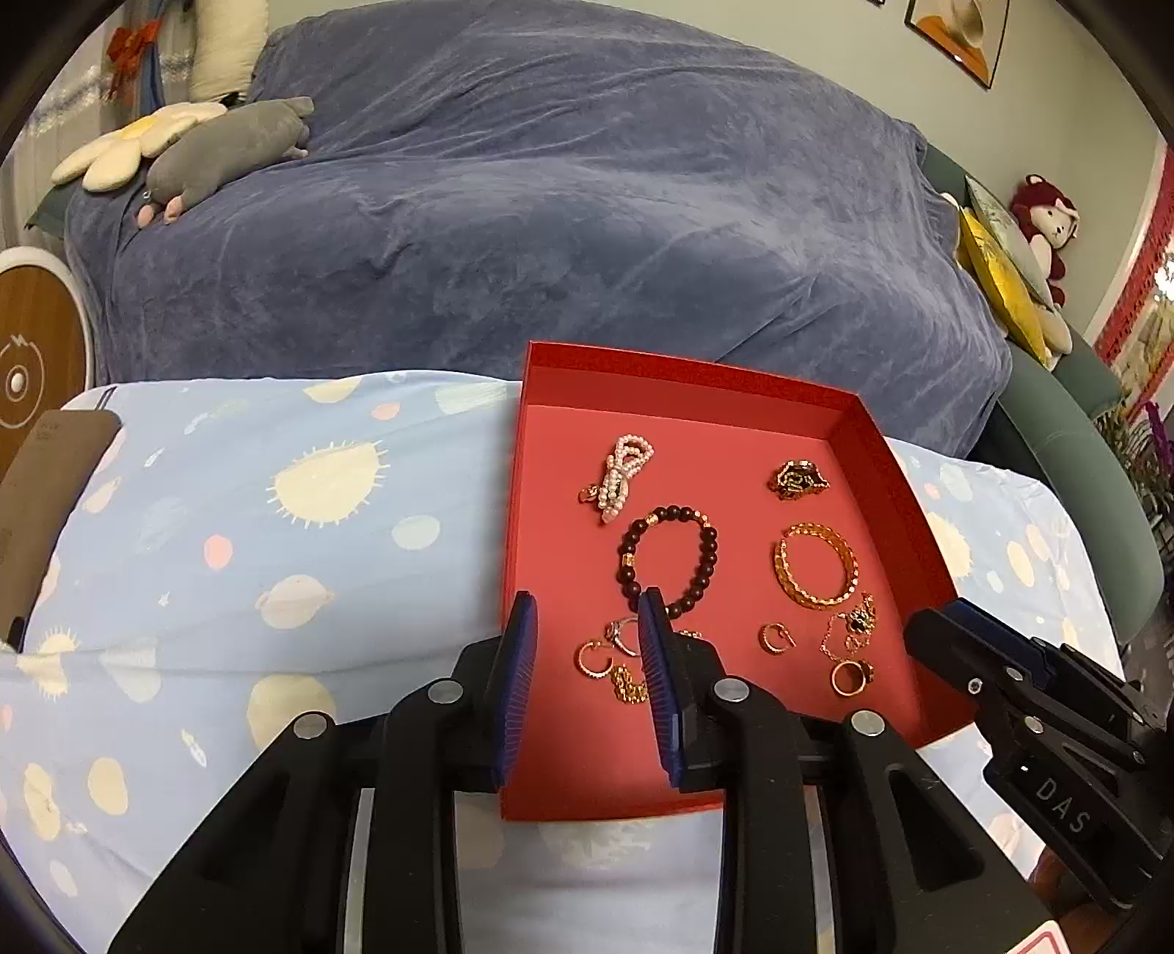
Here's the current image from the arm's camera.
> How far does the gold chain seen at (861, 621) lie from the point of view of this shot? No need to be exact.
224mm
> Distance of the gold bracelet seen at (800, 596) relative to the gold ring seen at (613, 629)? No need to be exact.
108mm
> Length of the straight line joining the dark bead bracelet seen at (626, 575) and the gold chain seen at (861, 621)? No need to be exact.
145mm
